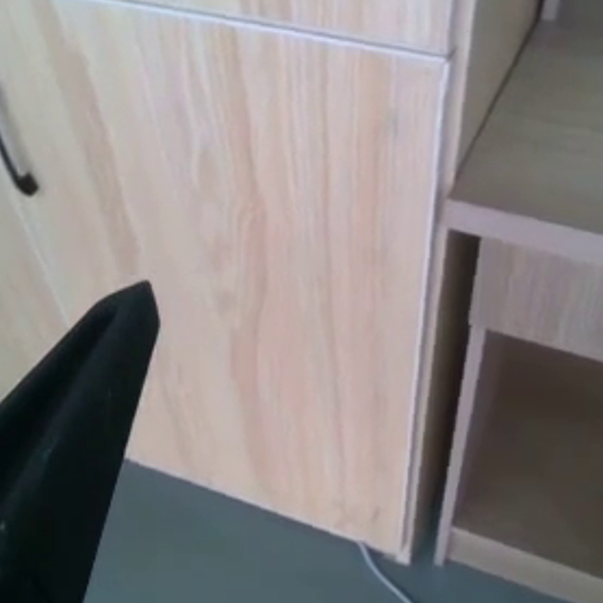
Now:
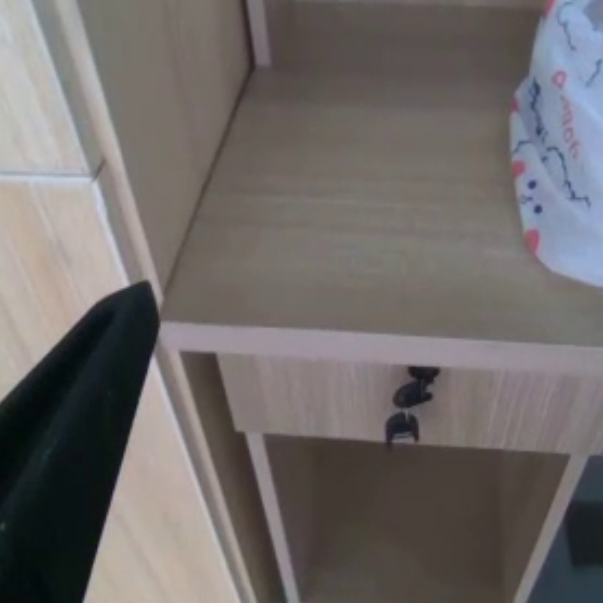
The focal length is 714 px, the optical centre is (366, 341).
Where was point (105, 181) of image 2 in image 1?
[452, 65]
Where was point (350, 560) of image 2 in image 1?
[501, 500]
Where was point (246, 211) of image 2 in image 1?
[525, 131]
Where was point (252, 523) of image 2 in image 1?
[436, 430]
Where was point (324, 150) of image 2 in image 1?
[598, 96]
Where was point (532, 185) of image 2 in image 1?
out of view
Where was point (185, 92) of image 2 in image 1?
[504, 17]
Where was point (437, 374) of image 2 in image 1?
out of view
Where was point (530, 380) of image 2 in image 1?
out of view
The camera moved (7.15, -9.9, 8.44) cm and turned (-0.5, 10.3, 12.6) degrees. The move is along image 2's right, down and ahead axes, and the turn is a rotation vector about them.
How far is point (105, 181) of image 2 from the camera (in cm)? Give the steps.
In image 1: (452, 65)
Lens distortion: small
Corrected for the turn = (452, 65) rotated by (0.5, -10.3, -12.6) degrees = (261, 59)
Parallax in x = 261 - 105 = 156 px
Pixels from centre = 261 - 366 = -105 px
Depth = (focal length * move right - pixels from centre * move ahead) / parallax = (714 * 7.15 - (-105) * 8.44) / 156 = (5105.1 - (-886.2)) / 156 = 5991.3 / 156 = 38.4 cm
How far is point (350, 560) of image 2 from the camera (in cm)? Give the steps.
In image 1: (501, 500)
Lens distortion: small
Corrected for the turn = (501, 500) rotated by (0.5, -10.3, -12.6) degrees = (402, 472)
Parallax in y = 472 - 560 = -88 px
Pixels from centre = 472 - 341 = 131 px
Depth = (focal length * move down - pixels from centre * move ahead) / parallax = (714 * (-9.9) - 131 * 8.44) / (-88) = (-7068.6 - 1105.64) / (-88) = -8174.24 / (-88) = 92.9 cm
